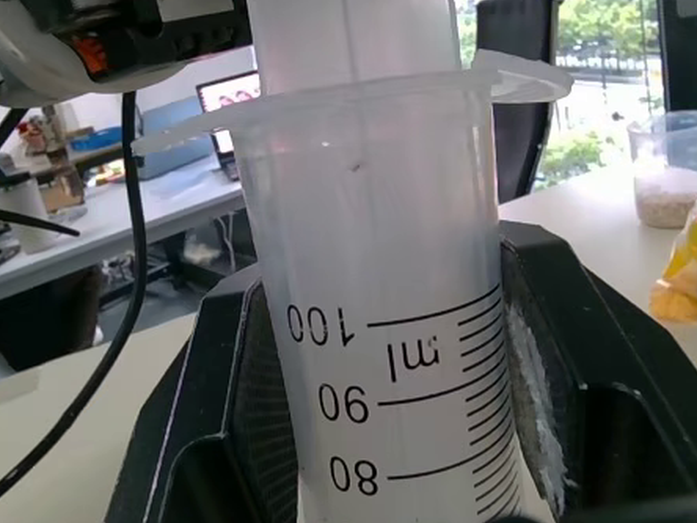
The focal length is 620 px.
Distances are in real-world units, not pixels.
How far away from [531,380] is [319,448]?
0.029 metres

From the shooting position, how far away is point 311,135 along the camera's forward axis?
72 mm

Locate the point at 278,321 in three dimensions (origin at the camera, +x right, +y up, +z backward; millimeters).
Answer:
(-9, -8, -80)

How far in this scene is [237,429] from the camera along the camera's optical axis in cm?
6.2

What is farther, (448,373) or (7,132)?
(7,132)

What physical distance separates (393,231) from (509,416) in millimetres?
33

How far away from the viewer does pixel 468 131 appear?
75 millimetres

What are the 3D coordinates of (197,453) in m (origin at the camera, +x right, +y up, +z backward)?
(-0.015, -0.019, -0.061)

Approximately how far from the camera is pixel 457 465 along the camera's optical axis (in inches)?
3.26

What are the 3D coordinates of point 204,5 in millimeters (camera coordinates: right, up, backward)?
(-31, 56, -132)

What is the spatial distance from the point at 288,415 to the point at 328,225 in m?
0.027

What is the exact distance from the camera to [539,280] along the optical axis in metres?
0.074

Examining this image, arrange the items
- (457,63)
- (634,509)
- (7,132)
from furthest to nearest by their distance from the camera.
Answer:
(7,132) → (457,63) → (634,509)

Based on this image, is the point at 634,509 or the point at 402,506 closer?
the point at 634,509

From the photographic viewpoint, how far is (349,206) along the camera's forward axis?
72 millimetres

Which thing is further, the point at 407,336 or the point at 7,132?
the point at 7,132

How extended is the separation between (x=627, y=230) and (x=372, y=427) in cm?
56.3

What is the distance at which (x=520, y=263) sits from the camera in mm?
78

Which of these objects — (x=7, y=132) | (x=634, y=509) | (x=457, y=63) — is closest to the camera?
(x=634, y=509)

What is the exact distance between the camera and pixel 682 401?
2.49 inches

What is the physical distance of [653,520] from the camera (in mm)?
57

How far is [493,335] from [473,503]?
2.3 centimetres
